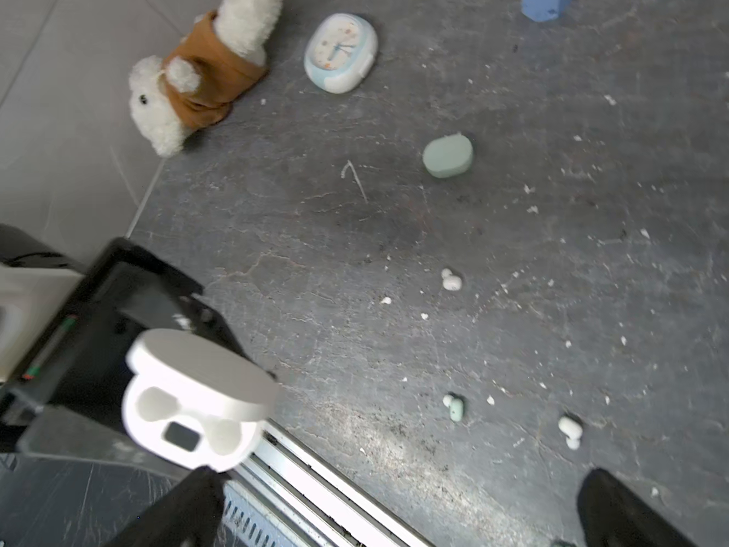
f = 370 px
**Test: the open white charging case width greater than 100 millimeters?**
no

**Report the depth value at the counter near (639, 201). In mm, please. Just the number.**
384

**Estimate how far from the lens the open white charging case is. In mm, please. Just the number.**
150

